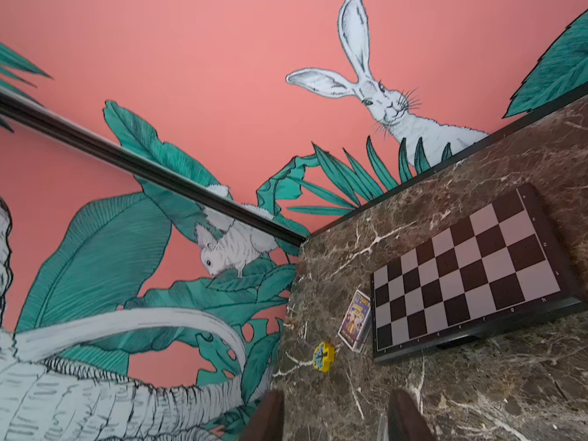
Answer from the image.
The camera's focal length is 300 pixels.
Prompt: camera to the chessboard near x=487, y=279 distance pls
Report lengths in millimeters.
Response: 353 millimeters

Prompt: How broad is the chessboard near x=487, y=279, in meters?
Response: 0.142 meters

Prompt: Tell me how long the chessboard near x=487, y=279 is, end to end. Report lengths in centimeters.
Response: 27.1 centimeters

